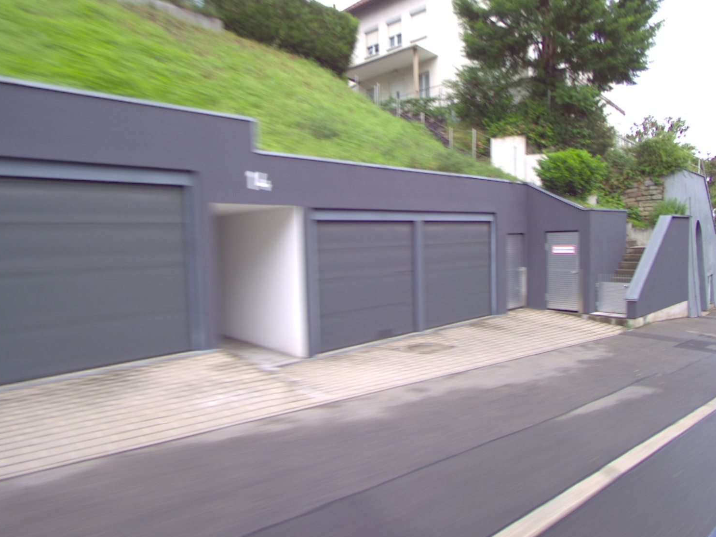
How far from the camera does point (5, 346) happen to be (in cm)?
540

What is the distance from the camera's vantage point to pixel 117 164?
607 centimetres

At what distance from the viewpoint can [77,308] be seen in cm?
586

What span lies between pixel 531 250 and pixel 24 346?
11.0m

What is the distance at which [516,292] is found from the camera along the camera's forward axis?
12.5 m

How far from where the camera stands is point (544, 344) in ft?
27.1

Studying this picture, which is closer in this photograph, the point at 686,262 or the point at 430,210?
the point at 430,210

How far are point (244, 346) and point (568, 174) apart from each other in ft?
28.1

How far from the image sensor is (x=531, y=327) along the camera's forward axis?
10.1 metres

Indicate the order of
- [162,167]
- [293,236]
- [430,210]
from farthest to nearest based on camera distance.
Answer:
[430,210] > [293,236] > [162,167]

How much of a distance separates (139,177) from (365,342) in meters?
4.71

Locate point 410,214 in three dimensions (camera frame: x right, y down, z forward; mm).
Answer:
(1047, -1046, 9584)

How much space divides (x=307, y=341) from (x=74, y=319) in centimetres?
340

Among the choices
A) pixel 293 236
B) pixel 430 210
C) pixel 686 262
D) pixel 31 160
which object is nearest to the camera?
pixel 31 160

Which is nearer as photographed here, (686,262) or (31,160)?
(31,160)

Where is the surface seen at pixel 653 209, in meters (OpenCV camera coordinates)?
(8.36, -1.59, 13.43)

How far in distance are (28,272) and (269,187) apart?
332cm

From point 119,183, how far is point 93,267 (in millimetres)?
1068

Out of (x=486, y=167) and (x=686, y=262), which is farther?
(x=686, y=262)

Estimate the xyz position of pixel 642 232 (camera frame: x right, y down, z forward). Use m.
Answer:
(8.01, -0.97, 13.33)

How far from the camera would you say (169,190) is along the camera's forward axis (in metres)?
6.56

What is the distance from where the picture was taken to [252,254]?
9102 millimetres

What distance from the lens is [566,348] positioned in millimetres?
7977
